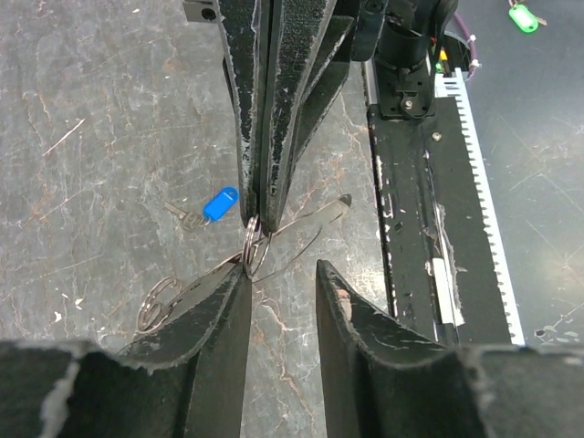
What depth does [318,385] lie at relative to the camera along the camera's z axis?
38.5cm

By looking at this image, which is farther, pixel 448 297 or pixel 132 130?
pixel 132 130

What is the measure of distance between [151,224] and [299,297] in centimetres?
19.0

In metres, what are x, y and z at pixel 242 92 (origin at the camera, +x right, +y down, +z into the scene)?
(-0.014, -0.036, 0.111)

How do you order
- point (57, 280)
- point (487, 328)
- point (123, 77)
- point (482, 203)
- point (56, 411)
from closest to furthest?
point (56, 411)
point (487, 328)
point (57, 280)
point (482, 203)
point (123, 77)

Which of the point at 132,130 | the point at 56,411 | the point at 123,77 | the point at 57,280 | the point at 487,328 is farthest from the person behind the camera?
the point at 123,77

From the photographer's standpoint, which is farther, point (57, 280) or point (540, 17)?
point (540, 17)

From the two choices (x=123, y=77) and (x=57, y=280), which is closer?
(x=57, y=280)

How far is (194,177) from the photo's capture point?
0.475 metres

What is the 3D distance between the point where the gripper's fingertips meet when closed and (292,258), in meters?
0.286

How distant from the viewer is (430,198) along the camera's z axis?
460 mm

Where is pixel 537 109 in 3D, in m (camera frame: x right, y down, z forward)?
(0.314, -0.140, 0.506)

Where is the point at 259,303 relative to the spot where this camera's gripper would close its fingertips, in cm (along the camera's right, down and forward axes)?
(-3.1, 7.0, 26.7)

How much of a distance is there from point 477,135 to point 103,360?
1.748 feet

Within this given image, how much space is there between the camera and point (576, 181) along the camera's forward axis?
0.465 meters

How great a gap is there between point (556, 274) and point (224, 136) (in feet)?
1.343

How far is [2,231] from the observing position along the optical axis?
0.450 meters

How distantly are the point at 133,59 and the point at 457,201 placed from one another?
47.0 centimetres

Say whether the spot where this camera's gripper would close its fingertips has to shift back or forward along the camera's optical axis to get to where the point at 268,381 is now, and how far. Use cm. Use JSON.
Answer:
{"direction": "forward", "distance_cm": 23.7}

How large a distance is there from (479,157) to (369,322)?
453mm

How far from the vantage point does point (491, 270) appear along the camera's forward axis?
1.394ft

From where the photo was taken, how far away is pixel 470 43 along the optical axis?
54.4cm

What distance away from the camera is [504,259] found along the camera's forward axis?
429 millimetres

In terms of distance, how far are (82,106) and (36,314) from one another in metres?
0.273

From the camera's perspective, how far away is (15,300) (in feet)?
1.373

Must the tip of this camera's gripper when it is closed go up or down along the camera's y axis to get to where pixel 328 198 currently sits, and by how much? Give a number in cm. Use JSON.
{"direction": "up", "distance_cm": 4.3}

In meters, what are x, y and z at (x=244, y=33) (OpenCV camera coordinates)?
(-0.013, -0.050, 0.106)
